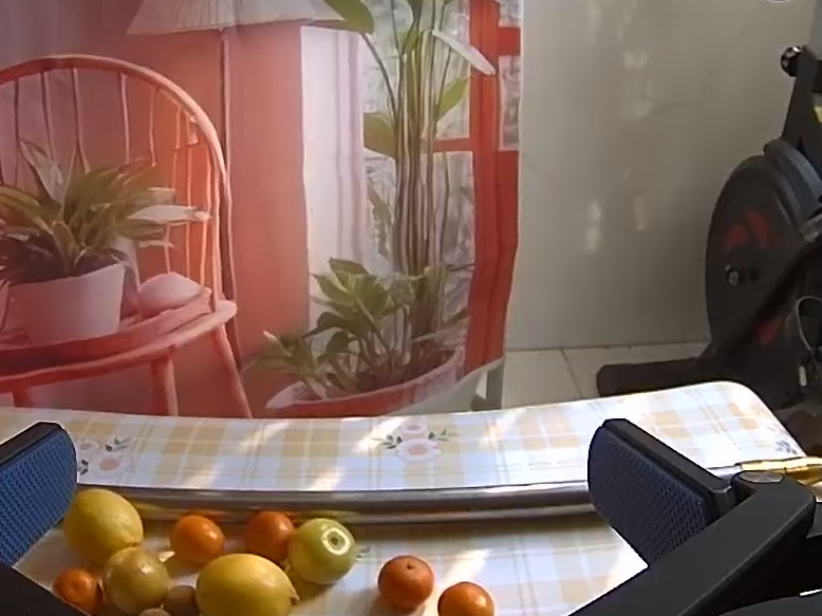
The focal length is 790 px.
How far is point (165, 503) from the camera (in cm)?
56.7
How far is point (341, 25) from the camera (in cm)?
97.8
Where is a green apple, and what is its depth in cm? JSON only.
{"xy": [323, 549], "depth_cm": 50.1}
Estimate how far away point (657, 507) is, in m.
0.10
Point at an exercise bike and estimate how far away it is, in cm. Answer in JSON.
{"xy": [799, 321], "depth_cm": 86.4}
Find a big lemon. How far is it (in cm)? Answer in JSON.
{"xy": [247, 593], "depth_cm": 45.5}
